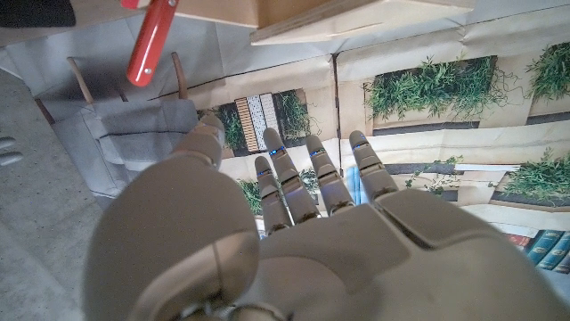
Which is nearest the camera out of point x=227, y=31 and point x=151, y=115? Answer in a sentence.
Point x=227, y=31 is nearer.
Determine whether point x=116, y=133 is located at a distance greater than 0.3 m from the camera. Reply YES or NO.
YES
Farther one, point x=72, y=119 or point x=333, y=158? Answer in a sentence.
Point x=72, y=119 is deeper.
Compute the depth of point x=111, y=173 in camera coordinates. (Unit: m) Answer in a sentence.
That's 0.694 m.
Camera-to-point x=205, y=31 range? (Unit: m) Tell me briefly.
Roughly 0.452 m.
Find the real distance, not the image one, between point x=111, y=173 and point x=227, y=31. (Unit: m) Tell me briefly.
approx 0.618 m
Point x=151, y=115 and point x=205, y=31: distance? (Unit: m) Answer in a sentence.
They're about 0.286 m apart.
